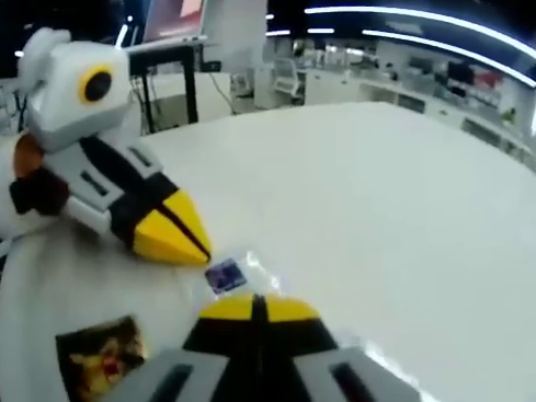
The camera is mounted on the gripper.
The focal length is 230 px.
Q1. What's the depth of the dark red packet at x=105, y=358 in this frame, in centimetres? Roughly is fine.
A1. 8

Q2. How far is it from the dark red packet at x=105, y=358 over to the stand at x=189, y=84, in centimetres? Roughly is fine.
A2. 73

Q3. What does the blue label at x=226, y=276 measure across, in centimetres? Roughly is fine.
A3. 2

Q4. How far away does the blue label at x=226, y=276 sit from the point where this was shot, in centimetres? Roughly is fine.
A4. 14

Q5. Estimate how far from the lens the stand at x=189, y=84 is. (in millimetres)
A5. 647

